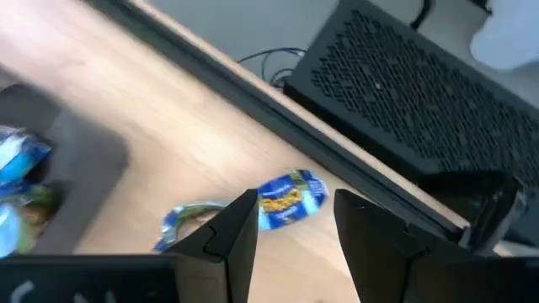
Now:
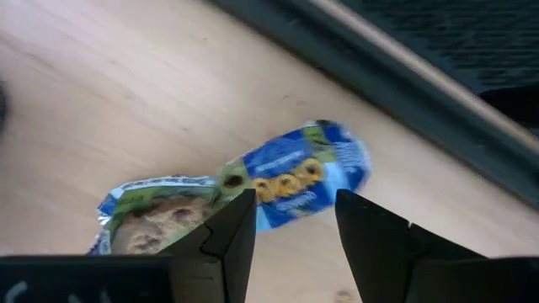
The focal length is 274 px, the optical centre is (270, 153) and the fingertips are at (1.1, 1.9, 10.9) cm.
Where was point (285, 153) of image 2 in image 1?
[279, 186]
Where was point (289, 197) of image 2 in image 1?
[282, 210]
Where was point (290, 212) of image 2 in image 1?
[283, 219]
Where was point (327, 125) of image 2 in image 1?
[303, 172]
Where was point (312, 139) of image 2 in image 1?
[294, 179]
